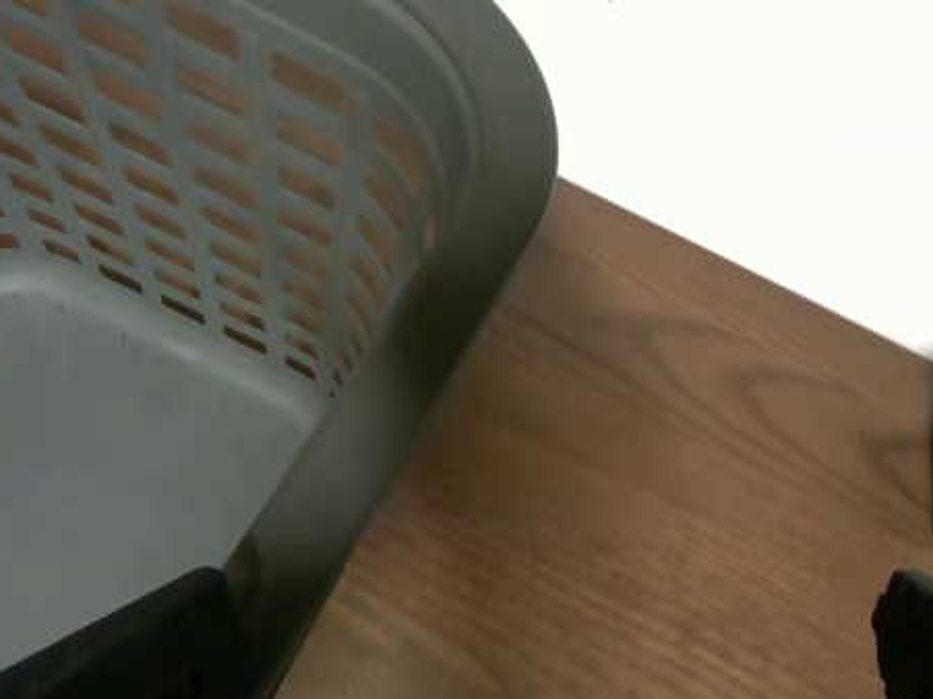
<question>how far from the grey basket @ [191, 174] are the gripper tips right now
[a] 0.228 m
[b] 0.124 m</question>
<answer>a</answer>
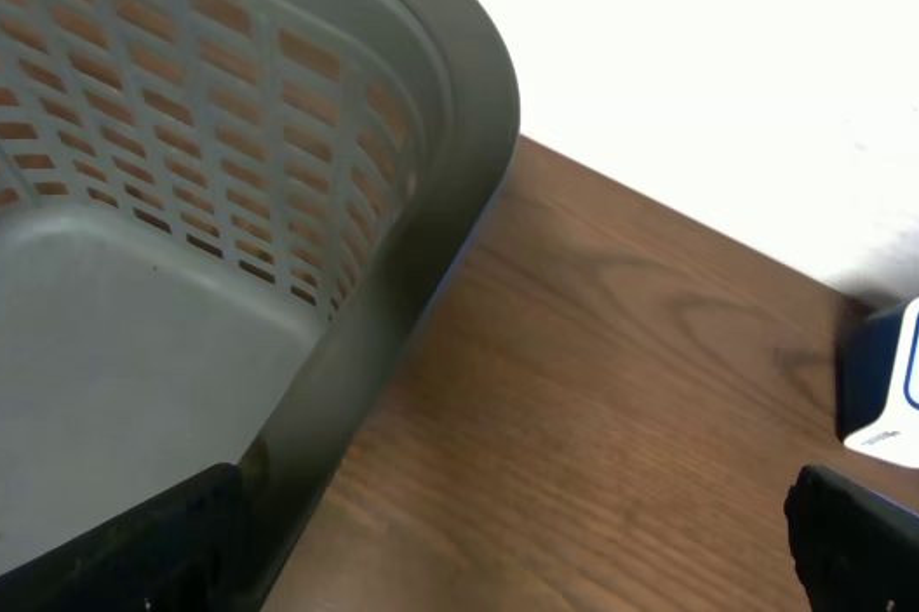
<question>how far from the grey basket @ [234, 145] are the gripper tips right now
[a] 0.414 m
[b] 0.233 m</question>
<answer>b</answer>
